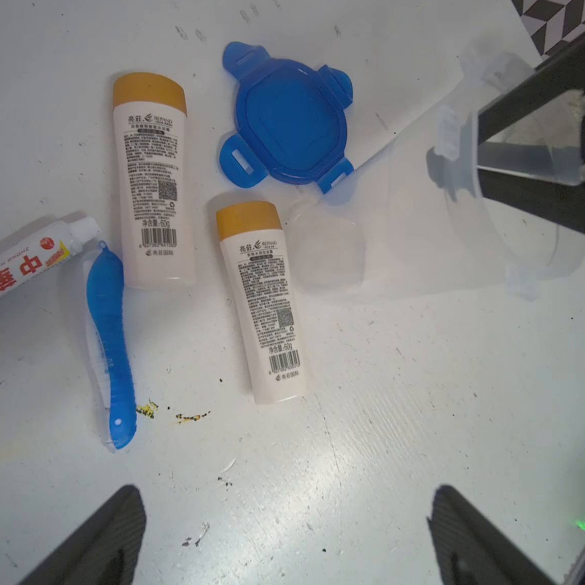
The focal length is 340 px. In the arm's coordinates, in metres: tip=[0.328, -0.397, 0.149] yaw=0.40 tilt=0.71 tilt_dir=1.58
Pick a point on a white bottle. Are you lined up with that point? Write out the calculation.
White bottle: pixel (148, 97)
Where the gripper would land, going straight down: (208, 424)
Gap right in the image ~ -0.045 m
Gap up in the image ~ 0.179 m
Image right, in the arm's axes = (cos(yaw), sin(yaw)) = (cos(0.40), sin(0.40)) = (0.921, 0.389)
Image up, in the arm's axes = (-sin(yaw), cos(yaw)) = (-0.389, 0.921)
Move = gap right * image right + gap up * image up = -0.045 * (0.921, 0.389) + 0.179 * (-0.389, 0.921) = (-0.111, 0.147) m
Goal = tip + move = (0.328, -0.397) + (-0.111, 0.147) = (0.217, -0.250) m
Distance to move = sqrt((-0.111)**2 + 0.147**2) = 0.184 m
Lined up (within 0.02 m)? 0.184 >= 0.02, so no
